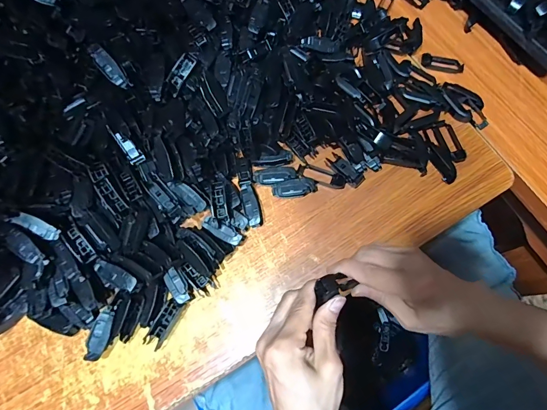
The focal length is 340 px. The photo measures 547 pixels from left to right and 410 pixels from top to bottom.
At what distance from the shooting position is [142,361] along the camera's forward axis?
36.9cm

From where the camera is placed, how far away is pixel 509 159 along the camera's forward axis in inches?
14.81

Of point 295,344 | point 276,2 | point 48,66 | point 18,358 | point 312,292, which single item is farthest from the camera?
point 276,2

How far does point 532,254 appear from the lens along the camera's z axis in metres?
0.481

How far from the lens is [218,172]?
1.319ft

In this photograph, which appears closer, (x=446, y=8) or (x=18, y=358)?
(x=18, y=358)

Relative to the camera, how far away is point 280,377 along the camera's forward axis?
0.819 feet

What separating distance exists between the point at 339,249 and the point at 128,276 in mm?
214

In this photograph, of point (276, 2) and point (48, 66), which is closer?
point (48, 66)

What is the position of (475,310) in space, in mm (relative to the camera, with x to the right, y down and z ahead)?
(168, 87, 272)

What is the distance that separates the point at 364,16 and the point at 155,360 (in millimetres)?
485

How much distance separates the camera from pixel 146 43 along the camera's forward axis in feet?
1.303

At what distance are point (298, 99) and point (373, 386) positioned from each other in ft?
1.967

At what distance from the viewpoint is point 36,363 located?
383mm

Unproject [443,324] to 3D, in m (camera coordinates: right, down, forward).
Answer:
(0.137, 0.095, 0.266)

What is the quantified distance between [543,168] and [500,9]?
206 mm

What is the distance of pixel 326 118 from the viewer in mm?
383

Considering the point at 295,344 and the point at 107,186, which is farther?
the point at 107,186

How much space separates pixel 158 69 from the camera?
38.0 cm

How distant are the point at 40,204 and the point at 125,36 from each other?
19.1 centimetres

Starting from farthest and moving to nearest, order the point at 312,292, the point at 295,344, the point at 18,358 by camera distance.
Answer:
the point at 18,358, the point at 312,292, the point at 295,344

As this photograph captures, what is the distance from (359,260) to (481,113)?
0.860 feet

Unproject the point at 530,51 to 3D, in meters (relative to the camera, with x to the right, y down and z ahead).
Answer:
(0.318, -0.190, 0.377)
